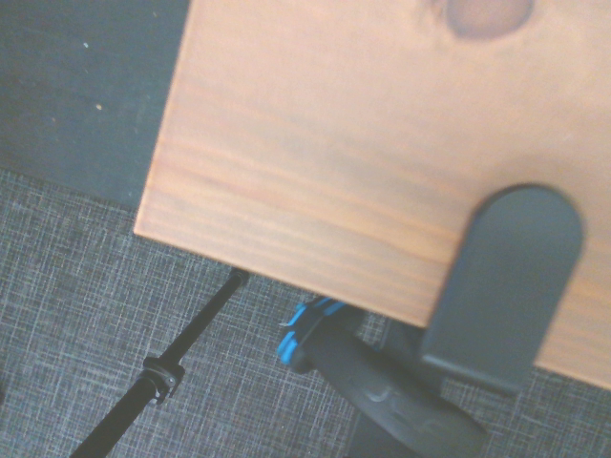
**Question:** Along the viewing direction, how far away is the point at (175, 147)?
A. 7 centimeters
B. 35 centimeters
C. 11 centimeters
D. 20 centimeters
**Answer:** D

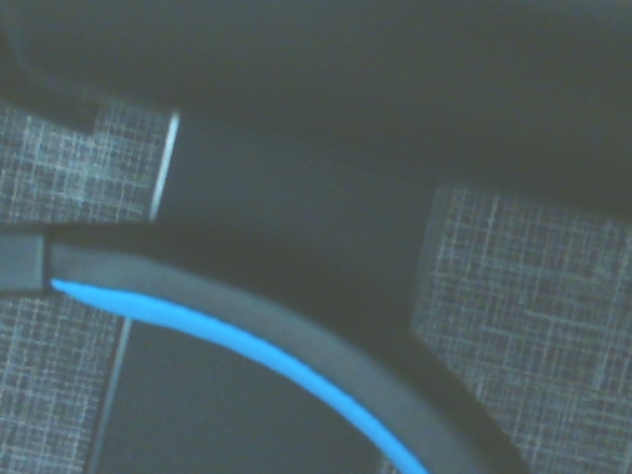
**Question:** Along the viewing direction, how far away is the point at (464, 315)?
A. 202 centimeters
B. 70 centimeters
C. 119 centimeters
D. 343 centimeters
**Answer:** B

